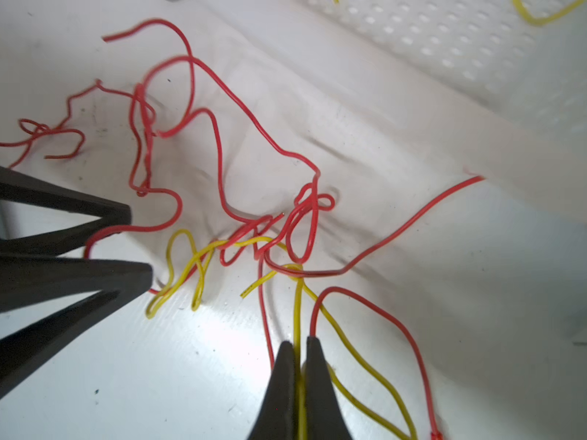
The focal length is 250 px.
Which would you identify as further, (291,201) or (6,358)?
(291,201)

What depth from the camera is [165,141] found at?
0.683 ft

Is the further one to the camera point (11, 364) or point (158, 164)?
point (158, 164)

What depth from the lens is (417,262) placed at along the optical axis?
0.503ft

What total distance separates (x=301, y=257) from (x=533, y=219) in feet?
0.460

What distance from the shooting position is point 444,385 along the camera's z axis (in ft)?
0.466

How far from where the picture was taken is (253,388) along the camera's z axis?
166mm

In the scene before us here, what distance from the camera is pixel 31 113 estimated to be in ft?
0.816

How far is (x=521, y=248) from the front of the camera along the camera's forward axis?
0.142 metres

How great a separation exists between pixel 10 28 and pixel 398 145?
42.8cm

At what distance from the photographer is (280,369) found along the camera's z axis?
0.253ft

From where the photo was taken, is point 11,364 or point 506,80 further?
point 506,80

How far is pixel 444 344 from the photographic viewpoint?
144mm

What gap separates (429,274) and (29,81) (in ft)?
1.328

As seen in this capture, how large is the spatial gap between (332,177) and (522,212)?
4.51 inches

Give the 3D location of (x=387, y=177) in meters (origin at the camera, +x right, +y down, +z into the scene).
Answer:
(0.063, -0.027, 0.164)

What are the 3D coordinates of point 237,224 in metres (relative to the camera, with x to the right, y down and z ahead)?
(-0.041, 0.003, 0.184)

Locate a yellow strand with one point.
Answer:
(298, 305)
